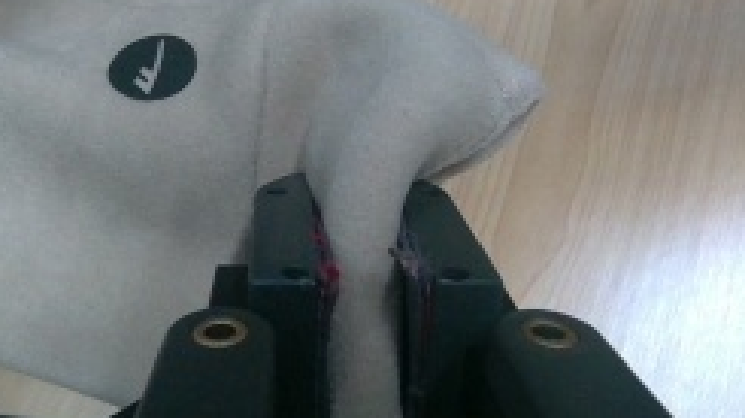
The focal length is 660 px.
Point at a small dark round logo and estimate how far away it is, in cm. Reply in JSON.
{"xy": [152, 65], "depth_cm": 13.2}
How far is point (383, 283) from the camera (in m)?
0.090
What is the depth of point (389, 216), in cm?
9.5
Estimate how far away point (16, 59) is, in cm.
13.2
